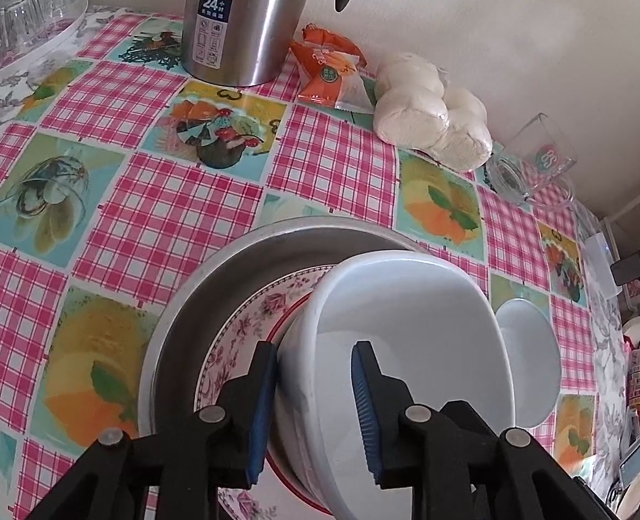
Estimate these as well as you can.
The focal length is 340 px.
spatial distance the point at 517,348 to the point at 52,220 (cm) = 42.3
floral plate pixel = 252,321
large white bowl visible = Yep.
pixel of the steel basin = 181,327
